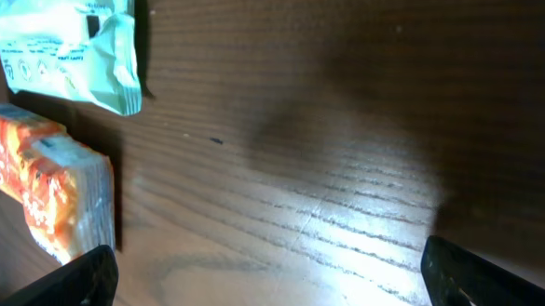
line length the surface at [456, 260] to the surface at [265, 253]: 80 millimetres
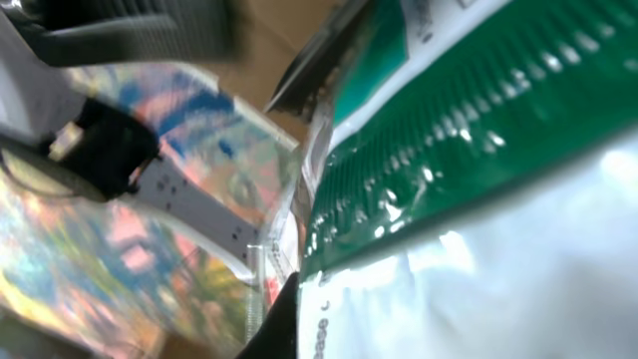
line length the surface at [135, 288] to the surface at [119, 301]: 118 millimetres
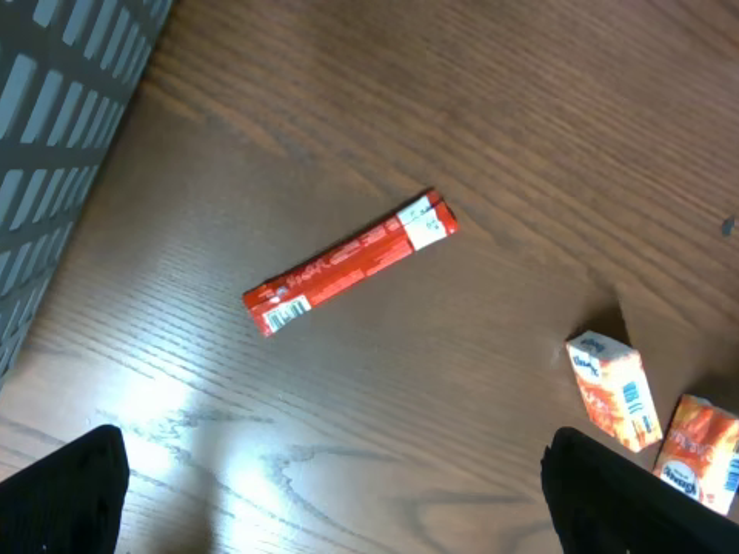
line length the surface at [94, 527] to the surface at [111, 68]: 202 millimetres
